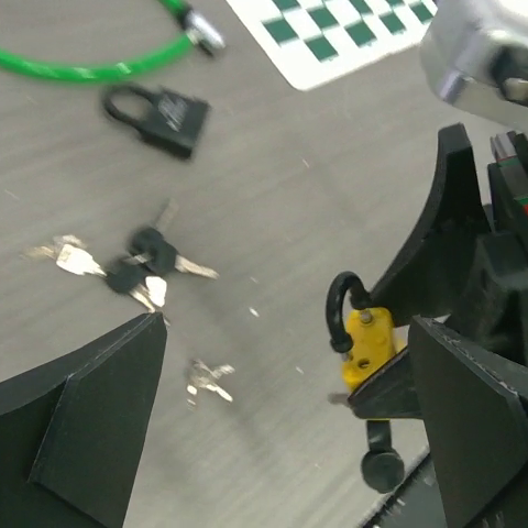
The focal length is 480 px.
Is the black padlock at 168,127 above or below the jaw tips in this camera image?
above
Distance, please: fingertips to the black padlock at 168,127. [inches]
12.2
